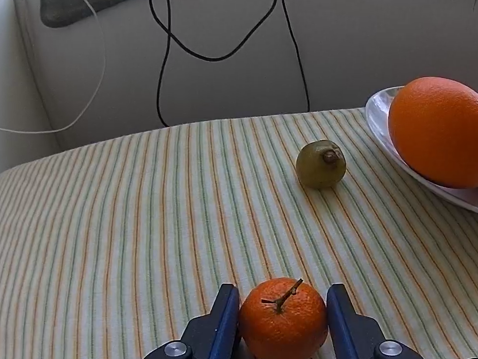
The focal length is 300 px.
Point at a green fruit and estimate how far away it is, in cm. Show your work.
Location: (319, 165)
Edges: (296, 170), (344, 158)
Size in the image = √((344 - 296)² + (170 - 158)²) = 49 px
Physical size ≈ 3.2 cm
Depth = focal length × physical size / size in the image = 300 × 3.2 / 49 = 19.6 cm
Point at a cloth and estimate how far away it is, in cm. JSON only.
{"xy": [93, 251], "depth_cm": 15.9}
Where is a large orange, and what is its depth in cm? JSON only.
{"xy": [446, 132], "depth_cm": 13.3}
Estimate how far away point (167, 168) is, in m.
0.210
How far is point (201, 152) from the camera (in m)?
0.221
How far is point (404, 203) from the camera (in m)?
0.191
